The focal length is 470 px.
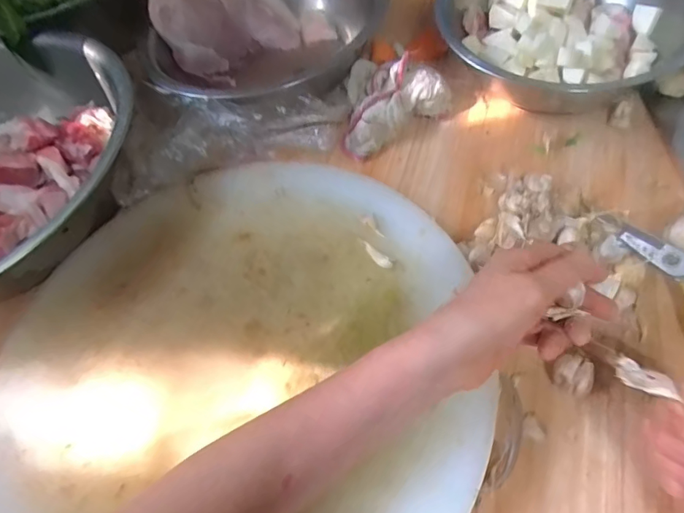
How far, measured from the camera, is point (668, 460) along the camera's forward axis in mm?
273

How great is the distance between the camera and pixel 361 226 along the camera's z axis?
1.422ft

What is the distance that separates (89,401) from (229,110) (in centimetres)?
30.0

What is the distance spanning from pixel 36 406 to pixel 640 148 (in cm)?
60.6

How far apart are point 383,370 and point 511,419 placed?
0.13 m

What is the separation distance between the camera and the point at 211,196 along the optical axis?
48.2 cm

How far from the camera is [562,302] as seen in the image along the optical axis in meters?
0.33

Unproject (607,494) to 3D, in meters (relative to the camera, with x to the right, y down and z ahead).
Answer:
(0.192, 0.172, 0.326)

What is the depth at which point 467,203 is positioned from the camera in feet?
1.55

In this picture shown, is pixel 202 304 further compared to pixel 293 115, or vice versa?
pixel 293 115

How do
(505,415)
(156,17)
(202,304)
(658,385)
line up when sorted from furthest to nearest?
(156,17)
(202,304)
(505,415)
(658,385)

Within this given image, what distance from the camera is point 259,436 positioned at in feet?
0.96

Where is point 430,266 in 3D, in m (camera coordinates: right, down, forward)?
(0.077, 0.008, 0.403)

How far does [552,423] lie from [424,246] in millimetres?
175

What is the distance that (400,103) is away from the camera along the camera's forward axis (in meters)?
0.50

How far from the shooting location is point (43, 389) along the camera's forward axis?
16.06 inches

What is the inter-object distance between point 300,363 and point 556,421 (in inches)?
8.18

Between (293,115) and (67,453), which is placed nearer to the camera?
(67,453)

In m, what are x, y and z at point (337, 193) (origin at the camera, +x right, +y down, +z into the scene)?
(-0.004, -0.061, 0.458)

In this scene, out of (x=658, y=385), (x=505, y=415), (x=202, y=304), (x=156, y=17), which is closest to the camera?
(x=658, y=385)

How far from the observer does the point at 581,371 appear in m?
0.35

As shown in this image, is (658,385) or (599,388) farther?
(599,388)

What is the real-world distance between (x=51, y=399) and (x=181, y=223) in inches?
7.23
